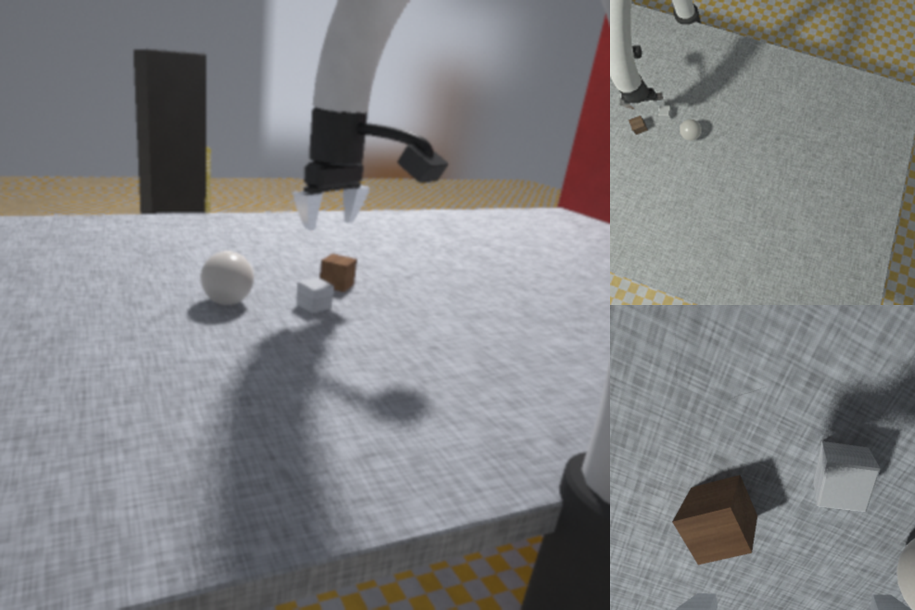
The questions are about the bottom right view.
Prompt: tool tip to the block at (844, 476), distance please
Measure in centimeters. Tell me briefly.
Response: Right now, the block at (844, 476) is 7.6 cm from the gripper tips.

